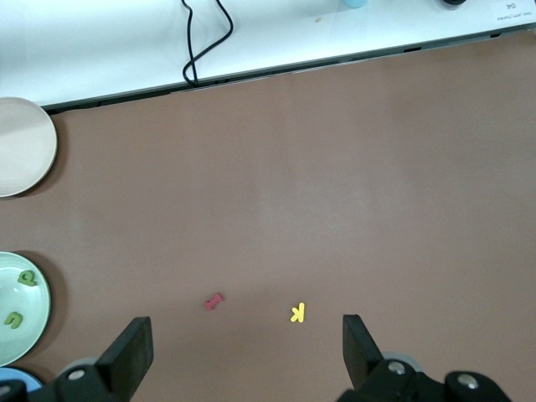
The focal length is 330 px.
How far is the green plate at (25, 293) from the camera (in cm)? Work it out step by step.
Real size ≈ 16.3 cm
Edge pixels: (25, 258), (25, 353)
Size in pixels = 353 − 258 = 95 px
Distance = focal length × real size / size in pixels = 330 × 16.3 / 95 = 56.6 cm
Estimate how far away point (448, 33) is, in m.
0.640
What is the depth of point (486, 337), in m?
0.555
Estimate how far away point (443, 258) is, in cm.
57.7
